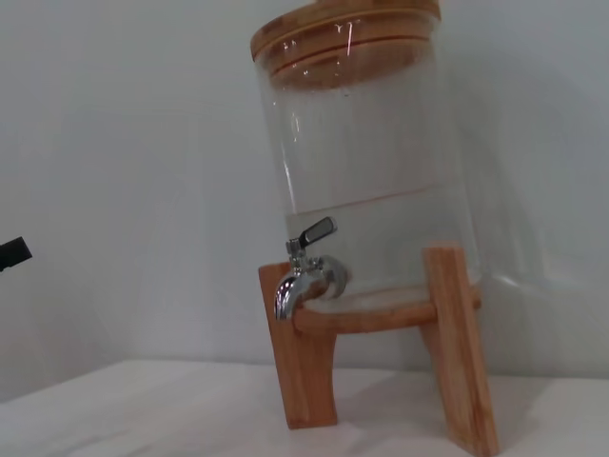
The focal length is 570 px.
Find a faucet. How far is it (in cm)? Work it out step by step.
Position in the image: (314, 276)
Opposite edges: (291, 239), (317, 297)
Size in pixels = sqrt((317 - 291)^2 + (297 - 239)^2) = 64 px
True size: about 4.6 cm
Depth = focal length * true size / size in pixels = 570 * 4.6 / 64 = 41.0 cm
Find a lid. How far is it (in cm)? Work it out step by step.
Position in the image: (330, 43)
Opposite edges: (251, 44), (430, 44)
Size in pixels = 430 - 251 = 179 px
True size: about 13.4 cm
Depth = focal length * true size / size in pixels = 570 * 13.4 / 179 = 42.7 cm
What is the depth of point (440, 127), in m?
0.44
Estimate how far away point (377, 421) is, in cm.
48.5
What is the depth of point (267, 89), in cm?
45.4
